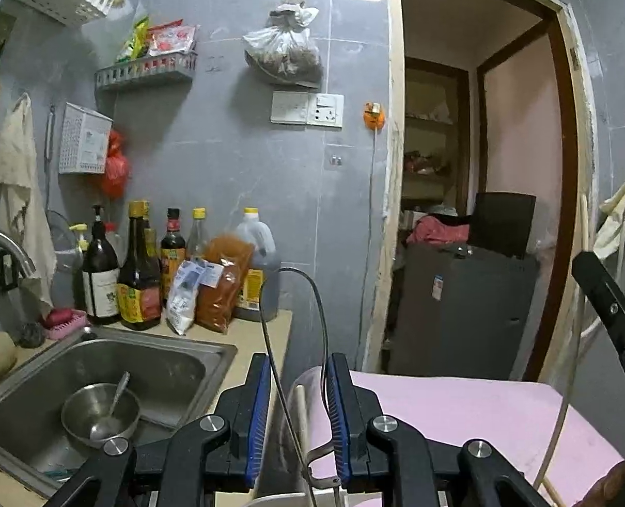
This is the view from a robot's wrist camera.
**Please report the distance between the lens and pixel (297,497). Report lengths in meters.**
0.146 m.

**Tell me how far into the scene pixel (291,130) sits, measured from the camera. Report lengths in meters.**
0.729 m.

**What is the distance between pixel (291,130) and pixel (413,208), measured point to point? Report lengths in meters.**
1.478 m.

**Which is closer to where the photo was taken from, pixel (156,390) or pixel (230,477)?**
Pixel (230,477).

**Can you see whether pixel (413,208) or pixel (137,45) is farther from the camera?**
Pixel (413,208).

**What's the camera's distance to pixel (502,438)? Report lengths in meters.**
0.330 m.

